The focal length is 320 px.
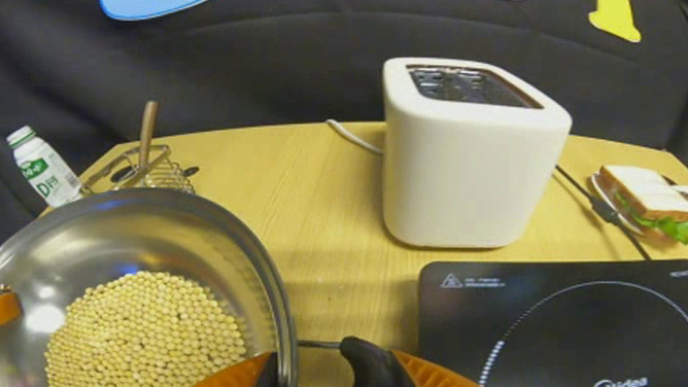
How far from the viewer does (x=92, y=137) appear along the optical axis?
0.587 meters

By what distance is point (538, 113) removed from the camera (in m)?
0.170

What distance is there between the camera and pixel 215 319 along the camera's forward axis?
169 mm

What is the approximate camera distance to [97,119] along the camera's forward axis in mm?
568

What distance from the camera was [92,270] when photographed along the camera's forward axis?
0.176 meters

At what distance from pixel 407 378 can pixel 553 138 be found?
192 millimetres

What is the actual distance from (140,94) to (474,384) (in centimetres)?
83.4

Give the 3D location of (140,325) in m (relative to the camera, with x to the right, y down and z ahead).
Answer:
(-0.139, 0.094, 0.158)

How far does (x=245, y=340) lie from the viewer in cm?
15.8

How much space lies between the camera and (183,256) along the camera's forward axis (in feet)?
0.622

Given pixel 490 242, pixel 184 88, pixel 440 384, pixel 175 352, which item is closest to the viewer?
pixel 440 384

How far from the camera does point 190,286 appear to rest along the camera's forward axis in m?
0.186

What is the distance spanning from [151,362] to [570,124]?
1.098 ft

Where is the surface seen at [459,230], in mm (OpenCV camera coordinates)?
(96, 31, 243)

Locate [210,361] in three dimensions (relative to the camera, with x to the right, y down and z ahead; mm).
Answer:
(-79, 109, 145)

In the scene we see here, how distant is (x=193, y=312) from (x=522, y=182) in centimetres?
25.6

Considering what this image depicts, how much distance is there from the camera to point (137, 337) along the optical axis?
150 millimetres

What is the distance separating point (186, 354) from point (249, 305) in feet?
0.187

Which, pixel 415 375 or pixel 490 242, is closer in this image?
pixel 415 375

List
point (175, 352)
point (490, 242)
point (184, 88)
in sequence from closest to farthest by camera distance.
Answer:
point (175, 352) → point (490, 242) → point (184, 88)

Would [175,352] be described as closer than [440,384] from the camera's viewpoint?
No

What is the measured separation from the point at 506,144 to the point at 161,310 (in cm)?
26.4
